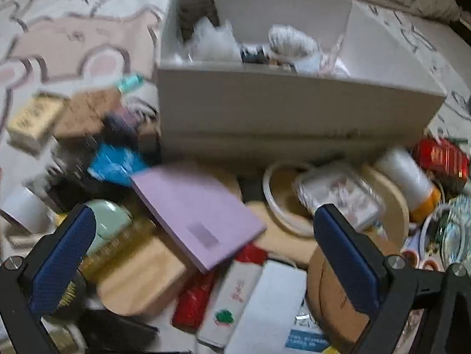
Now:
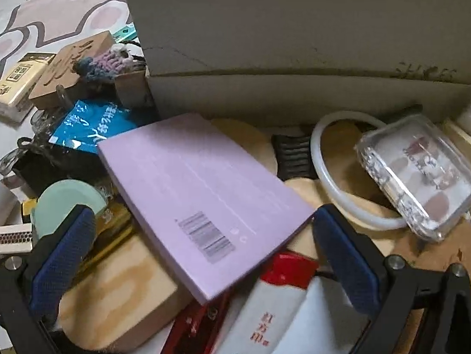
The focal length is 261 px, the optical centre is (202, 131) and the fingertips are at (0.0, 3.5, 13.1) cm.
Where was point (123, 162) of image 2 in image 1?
[151, 192]
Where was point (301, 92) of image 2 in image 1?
[258, 148]
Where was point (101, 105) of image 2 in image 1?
[120, 148]
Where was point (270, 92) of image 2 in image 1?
[238, 148]
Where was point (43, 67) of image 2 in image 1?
[60, 109]
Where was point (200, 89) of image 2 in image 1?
[194, 144]
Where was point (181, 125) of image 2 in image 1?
[181, 167]
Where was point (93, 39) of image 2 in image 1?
[104, 90]
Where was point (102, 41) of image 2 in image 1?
[114, 95]
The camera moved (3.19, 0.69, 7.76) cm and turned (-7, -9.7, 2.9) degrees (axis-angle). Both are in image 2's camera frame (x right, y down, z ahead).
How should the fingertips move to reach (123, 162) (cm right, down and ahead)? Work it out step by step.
In image 1: (151, 192)
Lens distortion: small
Corrected for the turn = (151, 192) rotated by (7, 9.7, -2.9) degrees = (199, 160)
Disparity in x = 199 - 123 = 76 px
Pixels from centre = 199 - 202 = -3 px
Depth = (focal length · move right - pixels from centre · move ahead) / disparity = (261 · 3.19 - (-3) · 7.76) / 76 = (832.59 - (-23.28)) / 76 = 855.87 / 76 = 11.3 cm
Right of the camera = (x - centre x) · depth / focal length = (123 - 202) · 11.3 / 261 = -3.4 cm
Down from the camera = (y - centre y) · depth / focal length = (162 - 131) · 11.3 / 261 = 1.3 cm
Offset = (right, down, depth) - fingertips = (-3.4, 1.3, 11.3) - (0.0, 3.5, 13.1) = (-3.4, -2.2, -1.8) cm
Would the fingertips close on that exact spot? no
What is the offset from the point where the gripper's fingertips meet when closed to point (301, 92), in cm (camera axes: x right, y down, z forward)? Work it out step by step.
In image 1: (258, 148)
Lens distortion: too large to triangulate
Depth ≈ 14.3 cm
Right of the camera ≈ 5.8 cm
Down from the camera ≈ -2.3 cm
Offset = (right, down, depth) - fingertips = (5.8, -2.3, 14.3) - (0.0, 3.5, 13.1) = (5.8, -5.8, 1.2) cm
Would the fingertips close on that exact spot? no
